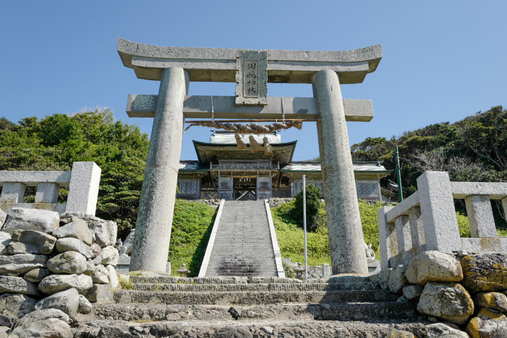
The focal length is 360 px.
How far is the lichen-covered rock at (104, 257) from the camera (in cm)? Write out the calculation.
Opposite edges: (92, 260), (118, 260)
True size ≈ 29.7 cm
Size in the image = 118 - 92 = 26 px
Depth = focal length * true size / size in the image = 360 * 29.7 / 26 = 411.2 cm
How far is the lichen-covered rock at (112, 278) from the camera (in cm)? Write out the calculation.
Opposite edges: (110, 264), (115, 289)
True size ≈ 29.9 cm
Size in the image = sqrt((115 - 110)^2 + (289 - 264)^2) = 25 px
Depth = focal length * true size / size in the image = 360 * 29.9 / 25 = 430.6 cm
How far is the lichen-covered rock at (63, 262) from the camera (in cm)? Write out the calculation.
Opposite edges: (46, 262), (86, 262)
True size ≈ 37.8 cm
Size in the image = 86 - 46 = 40 px
Depth = focal length * true size / size in the image = 360 * 37.8 / 40 = 340.2 cm
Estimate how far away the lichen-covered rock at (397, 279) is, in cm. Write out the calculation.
Opposite edges: (399, 264), (399, 293)
True size ≈ 34.7 cm
Size in the image = 293 - 264 = 29 px
Depth = focal length * true size / size in the image = 360 * 34.7 / 29 = 430.8 cm
